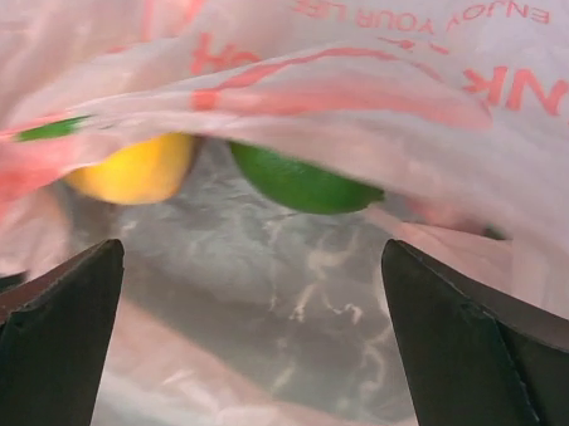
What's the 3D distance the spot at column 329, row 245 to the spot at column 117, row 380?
Roughly 0.138 m in a straight line.
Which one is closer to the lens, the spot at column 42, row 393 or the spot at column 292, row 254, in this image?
The spot at column 42, row 393, it seems.
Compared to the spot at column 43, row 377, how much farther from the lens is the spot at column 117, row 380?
My estimate is 0.130 m.
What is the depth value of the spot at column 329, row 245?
About 0.297 m.
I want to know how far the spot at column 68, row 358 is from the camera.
The spot at column 68, row 358 sits about 0.107 m away.
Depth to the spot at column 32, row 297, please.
Its depth is about 0.096 m.
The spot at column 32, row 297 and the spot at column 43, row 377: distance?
0.016 m
